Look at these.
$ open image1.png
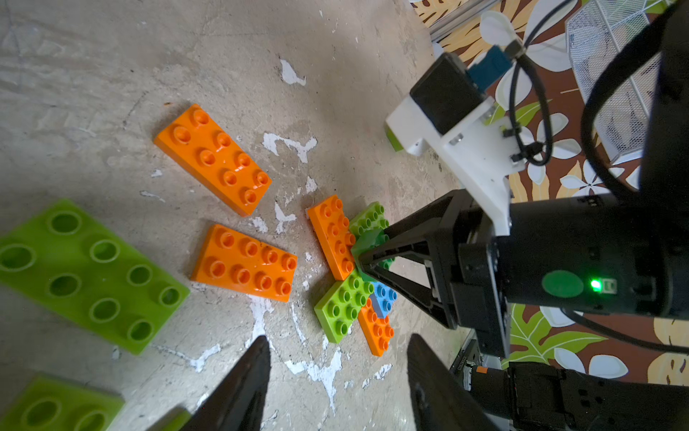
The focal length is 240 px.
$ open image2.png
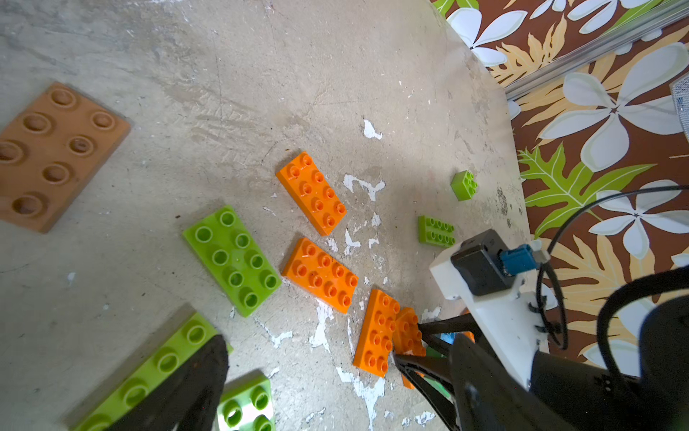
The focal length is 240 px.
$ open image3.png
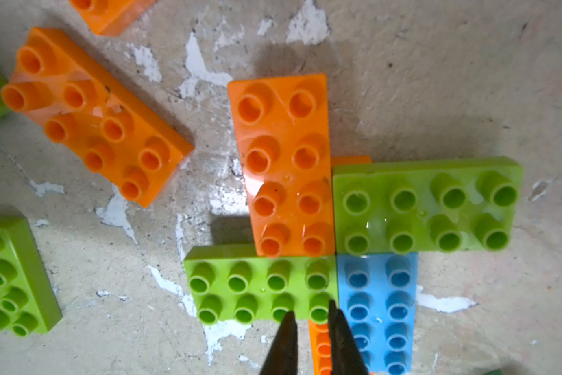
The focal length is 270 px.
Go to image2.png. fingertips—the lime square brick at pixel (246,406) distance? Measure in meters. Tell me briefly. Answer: 0.097 m away.
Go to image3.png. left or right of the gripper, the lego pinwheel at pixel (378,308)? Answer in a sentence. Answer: Pretty sure it's right.
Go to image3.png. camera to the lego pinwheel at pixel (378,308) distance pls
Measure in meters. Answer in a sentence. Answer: The lego pinwheel at pixel (378,308) sits about 0.116 m away.
